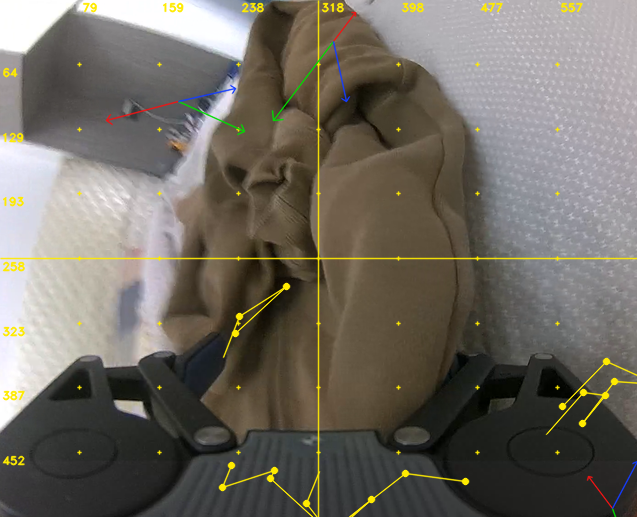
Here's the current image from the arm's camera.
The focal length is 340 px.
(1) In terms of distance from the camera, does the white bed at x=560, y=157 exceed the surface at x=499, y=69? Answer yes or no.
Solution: No
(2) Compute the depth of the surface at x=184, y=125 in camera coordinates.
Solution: 147.8cm
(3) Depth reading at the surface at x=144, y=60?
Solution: 117.1cm
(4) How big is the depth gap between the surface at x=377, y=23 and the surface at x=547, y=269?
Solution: 16.2cm
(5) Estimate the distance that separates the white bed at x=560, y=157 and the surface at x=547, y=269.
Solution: 6.1cm
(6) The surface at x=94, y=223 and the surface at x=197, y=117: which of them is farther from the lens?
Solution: The surface at x=197, y=117
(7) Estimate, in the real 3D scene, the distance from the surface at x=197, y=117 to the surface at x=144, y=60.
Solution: 38.0cm
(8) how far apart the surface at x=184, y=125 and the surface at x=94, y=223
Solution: 67.9cm
